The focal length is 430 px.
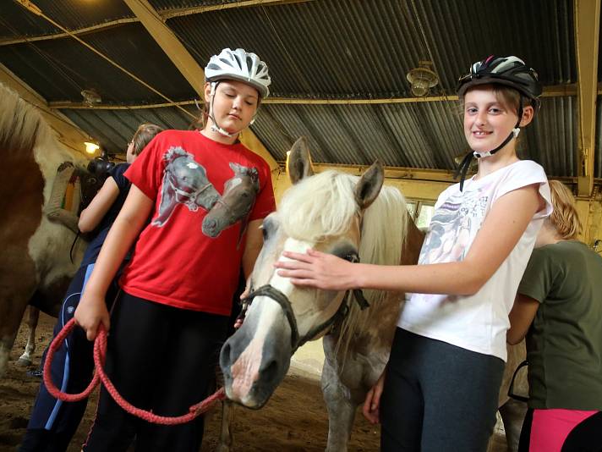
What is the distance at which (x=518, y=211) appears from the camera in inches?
43.6

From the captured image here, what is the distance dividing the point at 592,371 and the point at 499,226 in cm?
78

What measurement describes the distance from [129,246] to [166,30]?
5813 mm

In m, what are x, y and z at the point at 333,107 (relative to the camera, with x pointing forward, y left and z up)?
(6.96, -0.53, 1.93)

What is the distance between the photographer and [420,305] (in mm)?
1224

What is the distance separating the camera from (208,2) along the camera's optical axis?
18.8ft

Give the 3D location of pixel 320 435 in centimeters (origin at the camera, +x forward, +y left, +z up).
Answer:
(373, -17, -182)

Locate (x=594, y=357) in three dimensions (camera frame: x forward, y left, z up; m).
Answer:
(1.48, -1.00, -0.45)

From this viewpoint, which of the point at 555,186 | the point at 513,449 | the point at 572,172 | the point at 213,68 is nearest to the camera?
the point at 213,68

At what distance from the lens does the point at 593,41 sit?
4.10 meters

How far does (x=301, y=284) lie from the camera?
1.13 m

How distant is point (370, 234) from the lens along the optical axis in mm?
1461

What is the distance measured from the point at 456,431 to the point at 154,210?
114 centimetres

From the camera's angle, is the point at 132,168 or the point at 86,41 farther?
the point at 86,41

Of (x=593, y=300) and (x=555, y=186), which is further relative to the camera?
(x=555, y=186)

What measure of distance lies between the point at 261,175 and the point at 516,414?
2450mm

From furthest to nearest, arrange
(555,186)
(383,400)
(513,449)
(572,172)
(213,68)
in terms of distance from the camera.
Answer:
(572,172) > (513,449) > (555,186) > (213,68) > (383,400)

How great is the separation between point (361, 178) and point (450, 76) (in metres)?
4.84

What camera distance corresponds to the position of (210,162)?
149 centimetres

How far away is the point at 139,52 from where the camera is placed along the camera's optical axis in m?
7.08

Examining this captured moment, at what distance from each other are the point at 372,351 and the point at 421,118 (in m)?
5.57

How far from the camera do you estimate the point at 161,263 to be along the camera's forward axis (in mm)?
1374

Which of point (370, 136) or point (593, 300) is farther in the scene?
point (370, 136)
